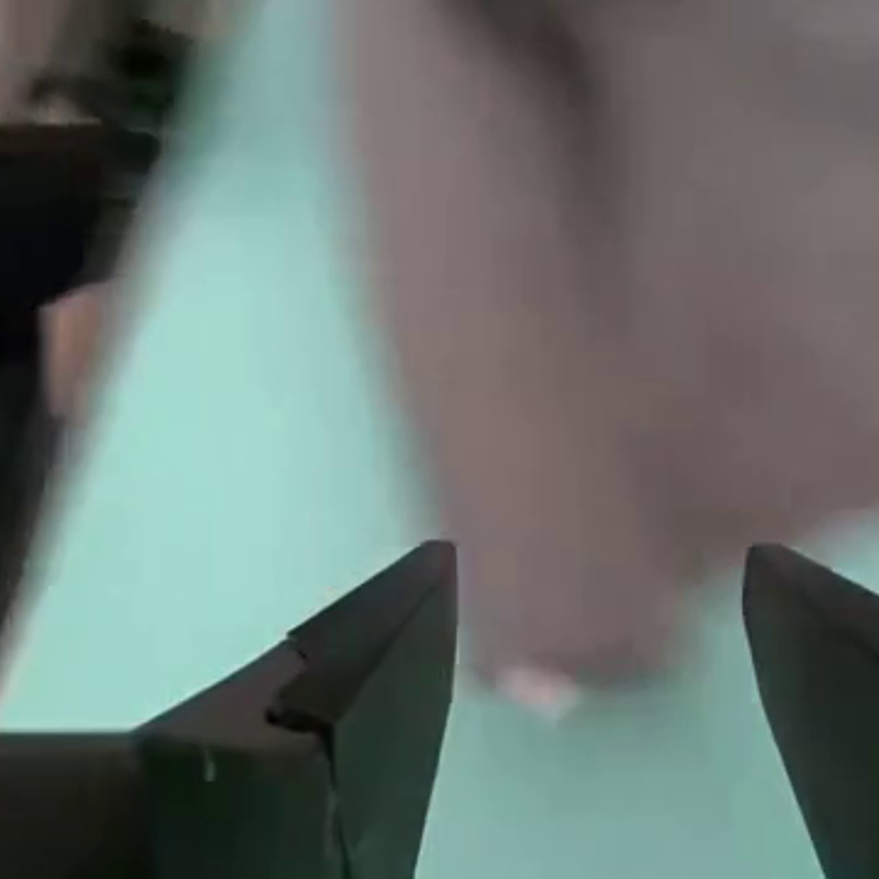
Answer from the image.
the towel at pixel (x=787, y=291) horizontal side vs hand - Right.
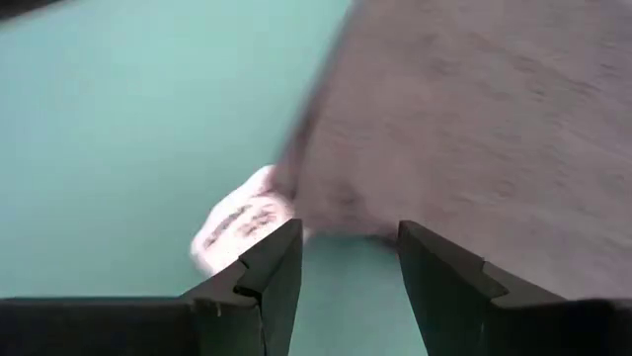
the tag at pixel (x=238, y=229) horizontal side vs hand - Left.
